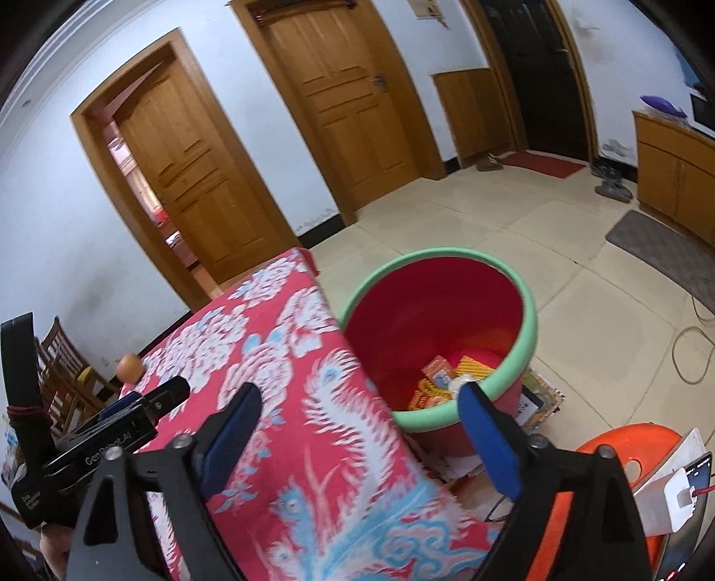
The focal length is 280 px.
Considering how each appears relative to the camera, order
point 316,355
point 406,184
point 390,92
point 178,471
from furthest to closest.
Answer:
point 406,184, point 390,92, point 316,355, point 178,471

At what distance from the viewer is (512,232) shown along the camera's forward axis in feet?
3.871

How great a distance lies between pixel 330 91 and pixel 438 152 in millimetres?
985

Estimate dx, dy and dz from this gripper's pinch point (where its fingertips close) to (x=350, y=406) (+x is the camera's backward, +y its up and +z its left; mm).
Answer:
(-94, -45, 8)

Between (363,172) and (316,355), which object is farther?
(363,172)

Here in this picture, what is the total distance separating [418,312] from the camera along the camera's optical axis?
423 mm

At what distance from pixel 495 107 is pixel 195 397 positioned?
285.3 centimetres

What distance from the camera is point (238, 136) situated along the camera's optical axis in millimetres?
1367

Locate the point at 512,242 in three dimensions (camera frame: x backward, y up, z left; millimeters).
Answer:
(-1127, 323, -730)

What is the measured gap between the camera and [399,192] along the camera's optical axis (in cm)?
211.3

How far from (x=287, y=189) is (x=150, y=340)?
1618mm

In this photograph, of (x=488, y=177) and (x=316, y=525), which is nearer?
(x=316, y=525)

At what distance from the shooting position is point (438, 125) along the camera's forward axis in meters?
1.785

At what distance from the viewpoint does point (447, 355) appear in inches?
19.36

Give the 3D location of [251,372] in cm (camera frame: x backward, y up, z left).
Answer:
(-30.9, -7.5, 12.9)

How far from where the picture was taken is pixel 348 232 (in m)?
1.891

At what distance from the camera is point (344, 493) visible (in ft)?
0.550

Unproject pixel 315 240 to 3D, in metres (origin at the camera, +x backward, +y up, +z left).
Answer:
(-1.937, 0.509, 0.314)

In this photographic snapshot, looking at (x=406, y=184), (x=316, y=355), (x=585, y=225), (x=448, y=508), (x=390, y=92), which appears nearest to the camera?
(x=448, y=508)

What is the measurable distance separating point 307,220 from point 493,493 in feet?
6.112

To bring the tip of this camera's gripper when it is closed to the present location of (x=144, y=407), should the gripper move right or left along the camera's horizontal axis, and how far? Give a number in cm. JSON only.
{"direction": "left", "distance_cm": 11.6}

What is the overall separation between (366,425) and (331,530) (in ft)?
0.293

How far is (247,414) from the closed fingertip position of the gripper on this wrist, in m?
0.057

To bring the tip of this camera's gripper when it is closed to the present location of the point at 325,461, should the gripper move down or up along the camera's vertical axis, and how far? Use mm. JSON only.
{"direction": "down", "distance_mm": 83}

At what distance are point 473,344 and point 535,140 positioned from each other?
8.639 ft

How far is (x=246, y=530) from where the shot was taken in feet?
0.526

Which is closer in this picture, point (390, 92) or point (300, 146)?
point (300, 146)
